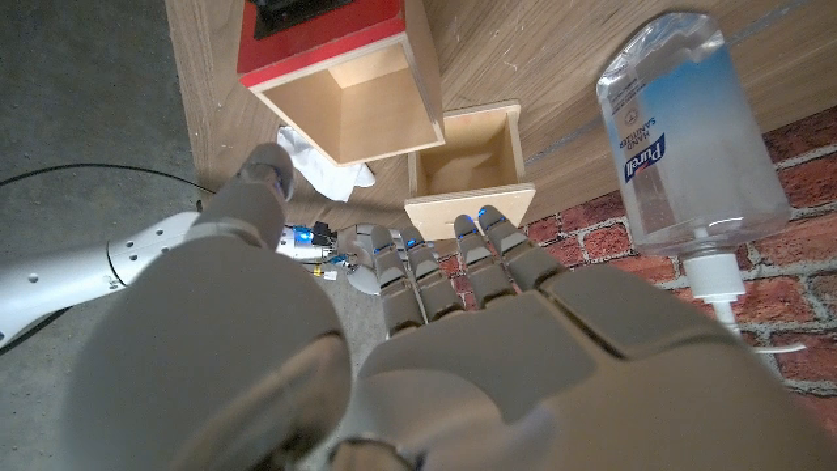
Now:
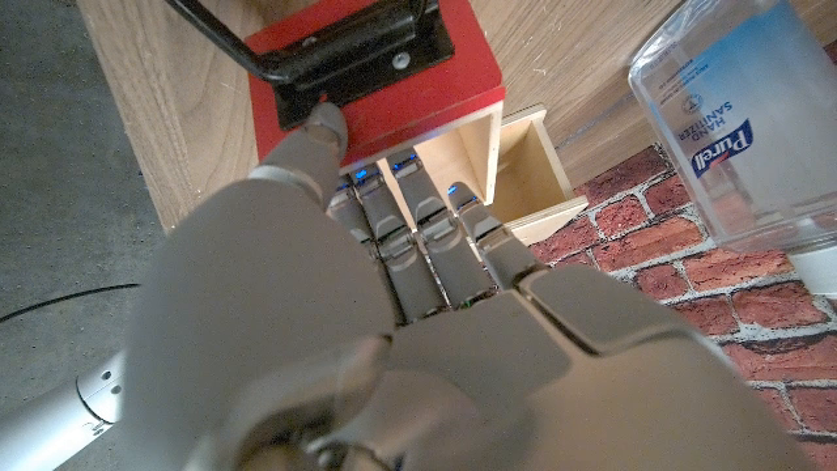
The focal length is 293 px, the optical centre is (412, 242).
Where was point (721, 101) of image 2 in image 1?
[649, 116]
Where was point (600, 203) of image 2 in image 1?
[591, 225]
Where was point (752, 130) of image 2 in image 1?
[666, 144]
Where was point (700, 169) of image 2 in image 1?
[629, 175]
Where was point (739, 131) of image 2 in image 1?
[657, 143]
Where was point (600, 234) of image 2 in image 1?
[585, 256]
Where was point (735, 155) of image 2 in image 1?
[652, 164]
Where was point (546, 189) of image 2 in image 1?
[509, 175]
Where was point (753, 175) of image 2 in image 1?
[661, 183]
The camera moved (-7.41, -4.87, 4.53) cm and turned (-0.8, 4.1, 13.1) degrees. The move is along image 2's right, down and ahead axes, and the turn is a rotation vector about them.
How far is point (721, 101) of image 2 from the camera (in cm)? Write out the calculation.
In image 1: (649, 116)
Lens distortion: small, but non-square pixels can throw off triangulation
Depth by eye ≈ 22.3 cm
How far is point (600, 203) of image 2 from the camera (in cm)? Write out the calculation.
In image 1: (591, 225)
Lens distortion: small
Corrected for the turn = (591, 225) rotated by (0.8, -4.1, -13.1) degrees = (555, 185)
Disparity in x = 555 - 600 = -45 px
Pixels from centre = 555 - 412 = 143 px
Depth = (focal length × move right - pixels from centre × move ahead) / disparity = (293 × (-7.41) - 143 × 4.53) / (-45) = (-2171.13 - 647.79) / (-45) = -2818.92 / (-45) = 62.6 cm
